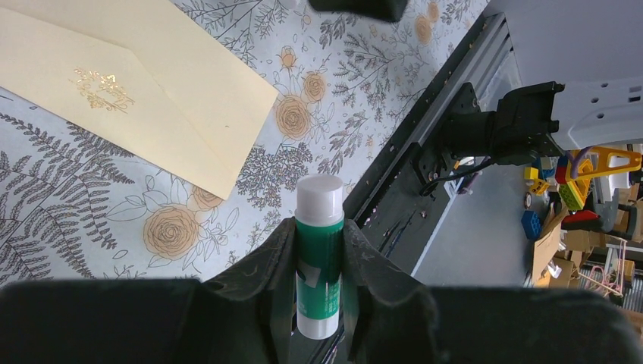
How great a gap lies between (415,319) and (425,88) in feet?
1.507

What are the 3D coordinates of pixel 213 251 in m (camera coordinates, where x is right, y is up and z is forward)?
(-0.089, -0.054, 0.265)

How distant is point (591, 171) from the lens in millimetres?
765

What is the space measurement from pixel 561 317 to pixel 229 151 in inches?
10.26

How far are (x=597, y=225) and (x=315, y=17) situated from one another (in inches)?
35.43

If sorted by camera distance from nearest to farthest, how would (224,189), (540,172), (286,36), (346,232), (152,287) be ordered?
(152,287) < (346,232) < (224,189) < (286,36) < (540,172)

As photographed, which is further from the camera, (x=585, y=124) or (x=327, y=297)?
(x=585, y=124)

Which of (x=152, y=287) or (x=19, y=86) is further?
(x=19, y=86)

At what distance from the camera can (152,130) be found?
23.1cm

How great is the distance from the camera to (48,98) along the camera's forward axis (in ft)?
0.635

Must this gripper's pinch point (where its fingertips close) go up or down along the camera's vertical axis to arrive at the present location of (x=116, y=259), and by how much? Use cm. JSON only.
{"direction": "down", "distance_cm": 3.2}

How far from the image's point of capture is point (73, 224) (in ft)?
0.671

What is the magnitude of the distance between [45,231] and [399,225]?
0.352 meters

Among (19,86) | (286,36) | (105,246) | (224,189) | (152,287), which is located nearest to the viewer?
(152,287)

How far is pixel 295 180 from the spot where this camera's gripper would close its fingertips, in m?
0.170

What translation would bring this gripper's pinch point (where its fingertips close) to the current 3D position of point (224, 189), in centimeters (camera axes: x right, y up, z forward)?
(-7.9, 1.6, 11.7)

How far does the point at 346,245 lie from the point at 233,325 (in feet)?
0.223

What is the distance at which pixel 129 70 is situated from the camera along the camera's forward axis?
220mm

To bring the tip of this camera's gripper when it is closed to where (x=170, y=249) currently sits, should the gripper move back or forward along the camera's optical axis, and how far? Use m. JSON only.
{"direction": "forward", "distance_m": 0.094}

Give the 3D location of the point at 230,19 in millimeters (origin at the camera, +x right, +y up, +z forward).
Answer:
(-76, 137, 267)

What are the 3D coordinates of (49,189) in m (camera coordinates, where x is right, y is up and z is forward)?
(-0.166, -0.002, 0.196)

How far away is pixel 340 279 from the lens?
0.453 ft

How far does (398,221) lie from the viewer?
421 millimetres

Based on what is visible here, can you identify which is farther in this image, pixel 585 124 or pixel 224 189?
pixel 585 124

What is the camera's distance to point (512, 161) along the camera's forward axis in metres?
0.404

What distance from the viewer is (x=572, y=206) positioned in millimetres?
847

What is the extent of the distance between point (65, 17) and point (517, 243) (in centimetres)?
80.1
